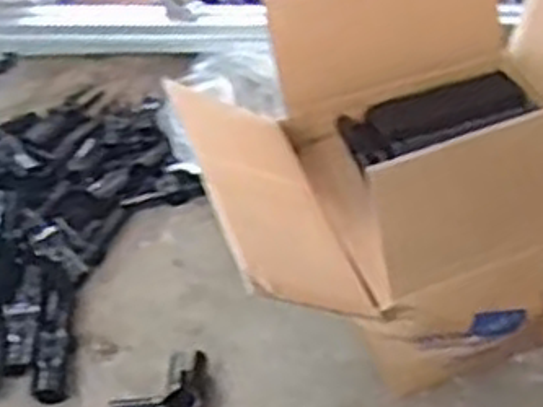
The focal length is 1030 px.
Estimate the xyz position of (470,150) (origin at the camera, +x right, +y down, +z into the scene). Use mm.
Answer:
(180, -48, 917)

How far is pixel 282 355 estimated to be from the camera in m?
1.044

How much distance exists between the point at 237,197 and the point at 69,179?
0.365 meters

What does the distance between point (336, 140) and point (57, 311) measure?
34.6 centimetres

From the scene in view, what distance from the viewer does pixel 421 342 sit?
0.949 meters

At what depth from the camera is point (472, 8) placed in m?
1.156

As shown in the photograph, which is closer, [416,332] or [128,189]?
[416,332]

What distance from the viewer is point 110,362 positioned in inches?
42.56

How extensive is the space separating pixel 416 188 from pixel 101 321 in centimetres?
39.8

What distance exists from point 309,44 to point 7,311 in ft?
1.367

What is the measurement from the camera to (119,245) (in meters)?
1.216

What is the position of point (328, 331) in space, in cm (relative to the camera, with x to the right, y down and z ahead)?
(6.0, 13.2, 106.1)

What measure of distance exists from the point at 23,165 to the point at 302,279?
0.466m

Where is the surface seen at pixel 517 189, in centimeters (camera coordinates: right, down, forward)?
(22.7, -1.3, 92.8)

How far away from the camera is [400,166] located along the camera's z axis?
90.3cm

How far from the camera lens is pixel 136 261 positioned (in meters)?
1.192

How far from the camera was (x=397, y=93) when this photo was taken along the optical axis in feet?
3.847

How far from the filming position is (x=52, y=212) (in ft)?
3.949
